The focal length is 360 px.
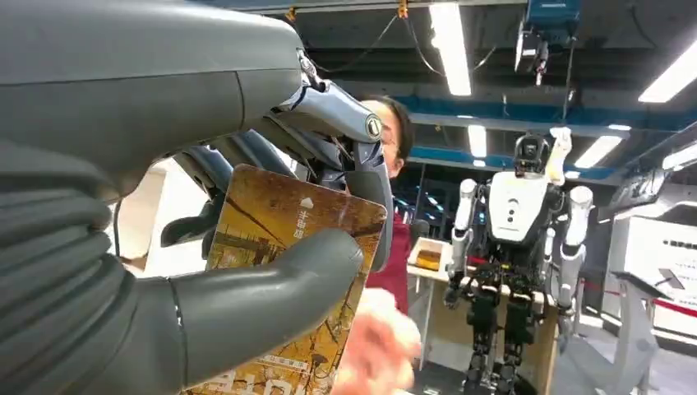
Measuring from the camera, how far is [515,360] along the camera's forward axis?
188.7 cm

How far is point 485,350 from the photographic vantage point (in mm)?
2036

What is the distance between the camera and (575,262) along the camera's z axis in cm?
176.7

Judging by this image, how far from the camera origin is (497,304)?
193.8 centimetres

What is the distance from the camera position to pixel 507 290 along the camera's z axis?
1911 mm

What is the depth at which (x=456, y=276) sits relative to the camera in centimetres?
207.2

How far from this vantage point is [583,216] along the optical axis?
1762mm

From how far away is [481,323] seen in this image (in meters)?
2.00
